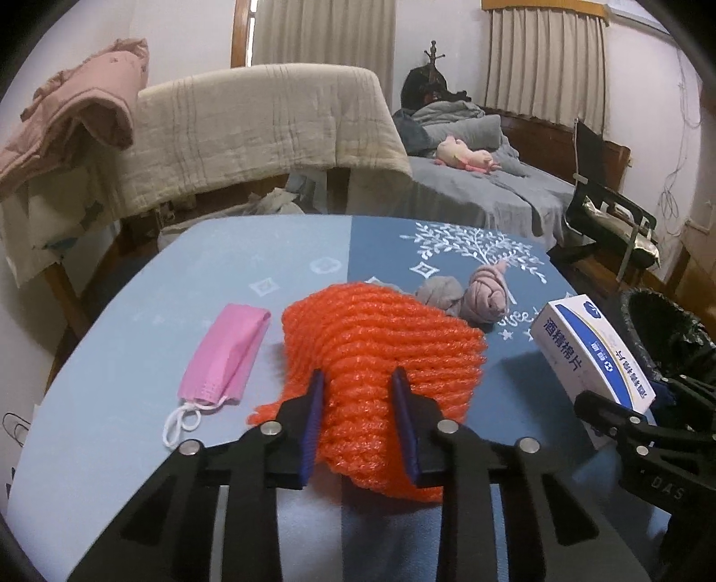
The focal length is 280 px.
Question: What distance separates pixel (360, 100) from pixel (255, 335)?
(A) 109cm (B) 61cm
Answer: B

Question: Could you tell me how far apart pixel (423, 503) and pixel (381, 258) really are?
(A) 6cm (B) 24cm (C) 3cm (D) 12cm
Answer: B

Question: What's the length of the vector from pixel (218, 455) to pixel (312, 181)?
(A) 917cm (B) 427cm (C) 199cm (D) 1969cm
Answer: C

